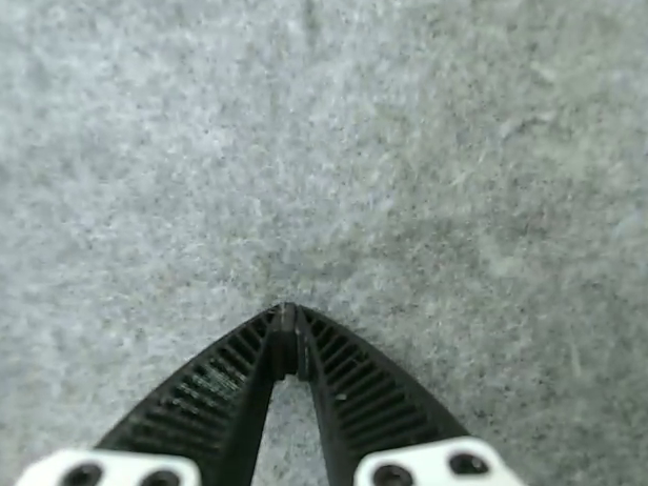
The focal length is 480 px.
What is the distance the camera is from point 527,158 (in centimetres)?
12.1

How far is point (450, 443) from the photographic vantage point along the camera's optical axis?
7.8 centimetres

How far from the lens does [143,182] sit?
11.9 cm

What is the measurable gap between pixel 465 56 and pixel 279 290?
75 millimetres

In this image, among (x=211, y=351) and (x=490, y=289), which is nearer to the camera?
(x=211, y=351)

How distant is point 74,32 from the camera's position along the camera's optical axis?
0.381ft

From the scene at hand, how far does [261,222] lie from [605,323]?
91mm

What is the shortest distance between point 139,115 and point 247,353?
64mm

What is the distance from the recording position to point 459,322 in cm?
12.3

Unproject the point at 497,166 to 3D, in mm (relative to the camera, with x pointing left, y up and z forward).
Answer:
(-43, 19, 121)

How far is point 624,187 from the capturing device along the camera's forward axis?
0.123 metres

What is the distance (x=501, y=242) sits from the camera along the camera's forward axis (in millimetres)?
122

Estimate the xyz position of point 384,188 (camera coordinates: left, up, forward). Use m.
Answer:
(-0.015, 0.014, 0.121)

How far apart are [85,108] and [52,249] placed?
3.6cm

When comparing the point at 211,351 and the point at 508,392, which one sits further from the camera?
the point at 508,392

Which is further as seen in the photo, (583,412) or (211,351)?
(583,412)

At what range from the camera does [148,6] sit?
0.384 ft

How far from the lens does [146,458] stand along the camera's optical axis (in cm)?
7.4

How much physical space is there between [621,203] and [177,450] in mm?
117

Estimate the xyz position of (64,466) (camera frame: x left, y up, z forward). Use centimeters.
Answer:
(3.9, -3.3, 7.2)

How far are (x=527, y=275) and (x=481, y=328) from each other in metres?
0.018
